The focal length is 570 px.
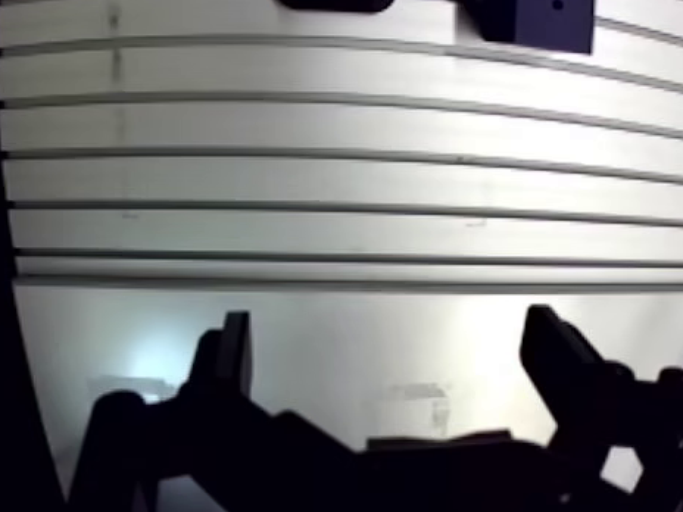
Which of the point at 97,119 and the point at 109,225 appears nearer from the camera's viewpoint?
the point at 97,119

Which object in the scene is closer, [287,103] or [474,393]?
[287,103]

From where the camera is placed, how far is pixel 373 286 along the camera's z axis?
550 mm

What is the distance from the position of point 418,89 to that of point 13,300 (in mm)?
451

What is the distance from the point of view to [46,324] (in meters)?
0.517

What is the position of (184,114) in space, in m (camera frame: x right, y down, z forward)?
(-0.136, -0.125, 0.472)

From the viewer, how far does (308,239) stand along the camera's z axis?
527mm

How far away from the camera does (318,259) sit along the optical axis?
0.537 m

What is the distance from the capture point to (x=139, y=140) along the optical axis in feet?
1.558

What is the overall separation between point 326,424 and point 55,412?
30.6cm

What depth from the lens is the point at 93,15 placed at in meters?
0.428

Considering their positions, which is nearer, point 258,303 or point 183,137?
point 183,137

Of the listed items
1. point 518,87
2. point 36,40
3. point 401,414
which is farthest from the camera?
point 401,414

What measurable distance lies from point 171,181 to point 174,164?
17 millimetres

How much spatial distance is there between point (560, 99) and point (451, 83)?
0.113 m

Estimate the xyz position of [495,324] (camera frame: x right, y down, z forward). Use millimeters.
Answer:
(163, 72, 578)

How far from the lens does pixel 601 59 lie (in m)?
0.489

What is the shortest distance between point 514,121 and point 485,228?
0.109 meters

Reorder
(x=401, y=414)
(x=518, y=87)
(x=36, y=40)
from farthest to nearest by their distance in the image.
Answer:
(x=401, y=414) → (x=518, y=87) → (x=36, y=40)

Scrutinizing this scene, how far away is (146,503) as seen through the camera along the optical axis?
0.098 meters

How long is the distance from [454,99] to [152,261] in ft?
1.050

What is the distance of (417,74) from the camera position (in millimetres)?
481

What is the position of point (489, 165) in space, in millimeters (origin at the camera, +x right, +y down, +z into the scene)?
(142, -86, 522)
